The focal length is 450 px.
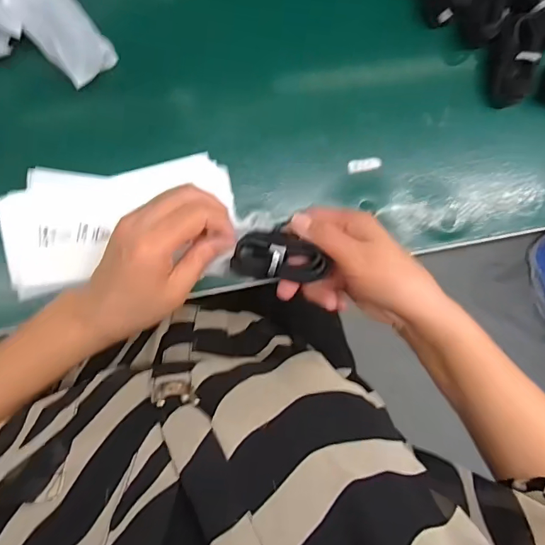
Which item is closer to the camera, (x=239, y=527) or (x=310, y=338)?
(x=239, y=527)

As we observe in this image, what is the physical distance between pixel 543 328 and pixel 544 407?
3.366 feet

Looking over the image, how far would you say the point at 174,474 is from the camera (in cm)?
21.5

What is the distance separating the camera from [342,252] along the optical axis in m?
0.326

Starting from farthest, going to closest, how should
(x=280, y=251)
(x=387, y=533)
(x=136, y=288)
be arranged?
1. (x=280, y=251)
2. (x=136, y=288)
3. (x=387, y=533)

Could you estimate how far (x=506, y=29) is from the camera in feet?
1.256

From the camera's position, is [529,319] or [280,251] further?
[529,319]

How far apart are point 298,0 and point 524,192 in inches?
11.14

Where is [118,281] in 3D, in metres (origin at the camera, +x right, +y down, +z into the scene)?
(-0.100, 0.003, 0.288)

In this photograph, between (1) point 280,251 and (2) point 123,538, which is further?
(1) point 280,251

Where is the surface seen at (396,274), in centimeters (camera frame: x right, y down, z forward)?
(8.7, -0.1, 31.6)

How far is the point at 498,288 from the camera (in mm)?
1211

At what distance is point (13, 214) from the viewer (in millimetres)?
343

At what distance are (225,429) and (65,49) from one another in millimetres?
296

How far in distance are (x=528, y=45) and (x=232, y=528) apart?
434 millimetres

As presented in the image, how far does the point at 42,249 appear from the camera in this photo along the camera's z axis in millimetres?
351

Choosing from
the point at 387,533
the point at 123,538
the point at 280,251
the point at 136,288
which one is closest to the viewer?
the point at 123,538

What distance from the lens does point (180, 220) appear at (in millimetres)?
291

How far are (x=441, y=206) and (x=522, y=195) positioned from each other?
0.268 feet

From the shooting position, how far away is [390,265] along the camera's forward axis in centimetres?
31.6

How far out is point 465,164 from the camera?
406mm

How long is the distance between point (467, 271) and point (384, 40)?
89.4 centimetres

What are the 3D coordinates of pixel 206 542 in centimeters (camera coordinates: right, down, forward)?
(-2.7, 10.9, 19.5)
